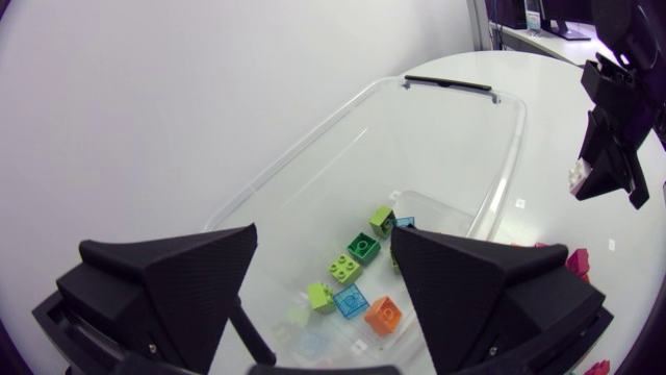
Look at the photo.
Operator: Could you check if the container bricks located at (351, 303) is closer to the camera than 4.1 inches?
Robot: Nope
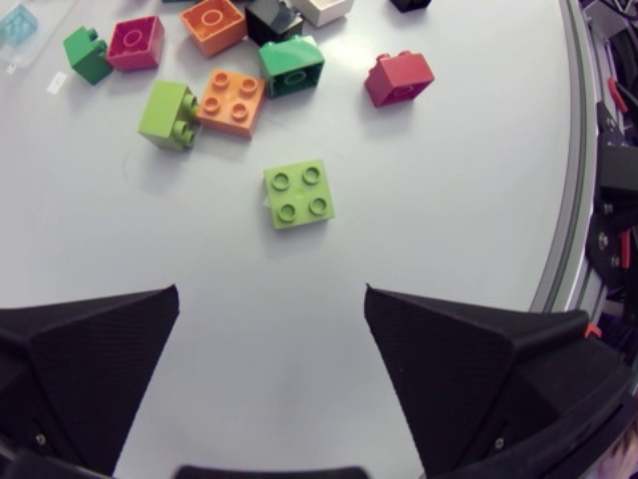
Operator: Could you check if the lime brick located at (297, 194) is closer to the camera than 10 inches?
Robot: Yep
